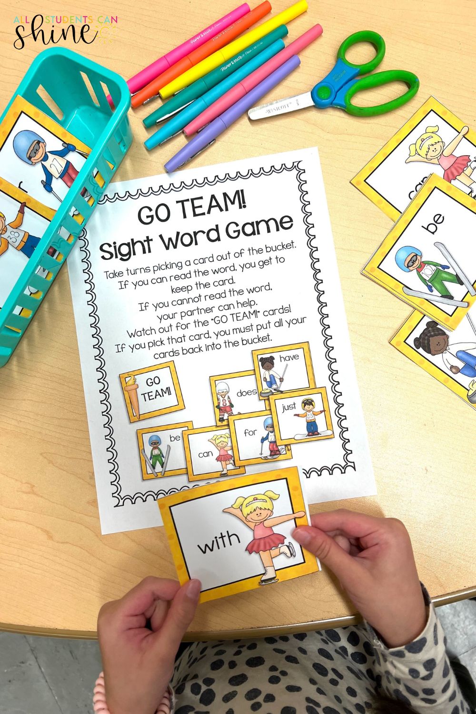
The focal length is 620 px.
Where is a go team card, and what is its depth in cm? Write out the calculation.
Pixel: (239, 532)
Endpoints: (169, 543), (309, 522)
Span in pixels = sqrt((309 - 169)**2 + (543 - 522)**2) = 142 px
Real span ~ 10.8 cm
Distance from the camera = focal length * real span / span in pixels = 620 * 10.8 / 142 = 47.2 cm
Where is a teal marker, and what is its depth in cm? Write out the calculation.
Pixel: (213, 78)
Endpoints: (145, 125), (286, 28)
Span in pixels = sqrt((286 - 145)**2 + (125 - 28)**2) = 171 px
Real span ~ 13.9 cm
Distance from the camera = focal length * real span / span in pixels = 620 * 13.9 / 171 = 50.4 cm
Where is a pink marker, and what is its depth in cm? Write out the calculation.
Pixel: (252, 81)
Endpoints: (185, 133), (320, 26)
Span in pixels = sqrt((320 - 185)**2 + (133 - 26)**2) = 172 px
Real span ~ 14.0 cm
Distance from the camera = focal length * real span / span in pixels = 620 * 14.0 / 172 = 50.5 cm
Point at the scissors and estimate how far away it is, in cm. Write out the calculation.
Pixel: (346, 84)
Endpoints: (247, 114), (411, 73)
Span in pixels = sqrt((411 - 247)**2 + (114 - 73)**2) = 169 px
Real span ~ 13.8 cm
Distance from the camera = focal length * real span / span in pixels = 620 * 13.8 / 169 = 50.6 cm
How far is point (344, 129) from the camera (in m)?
0.508
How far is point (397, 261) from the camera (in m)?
0.501
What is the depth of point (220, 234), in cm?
50.9
